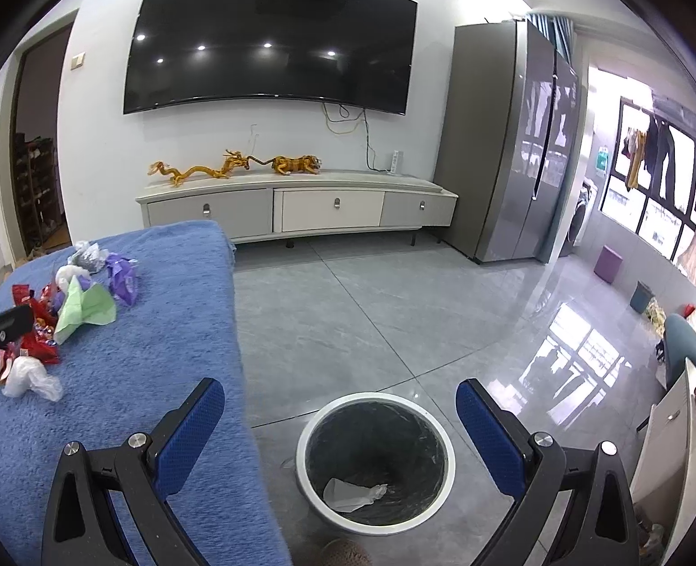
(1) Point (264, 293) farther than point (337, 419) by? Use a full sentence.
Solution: The depth of point (264, 293) exceeds that of point (337, 419) by 65.1 centimetres.
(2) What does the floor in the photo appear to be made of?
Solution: Glossy grey tiles
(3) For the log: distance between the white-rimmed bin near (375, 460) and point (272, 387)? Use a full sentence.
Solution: A straight line from the white-rimmed bin near (375, 460) to point (272, 387) would be 36.4 centimetres long.
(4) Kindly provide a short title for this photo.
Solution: Gripper Above a Bin in a Living Room
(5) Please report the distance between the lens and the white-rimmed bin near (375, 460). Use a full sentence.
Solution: The camera sees the white-rimmed bin near (375, 460) at a depth of 50.3 centimetres.
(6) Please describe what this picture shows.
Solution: The picture shows a gripper's two jaws in a tiled living room, with a lined waste bin between them, a blue-covered surface holding crumpled wrappers on the left, and a wall-mounted television above a low cabinet with golden animal figurines.
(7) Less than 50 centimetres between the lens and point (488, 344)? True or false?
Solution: false
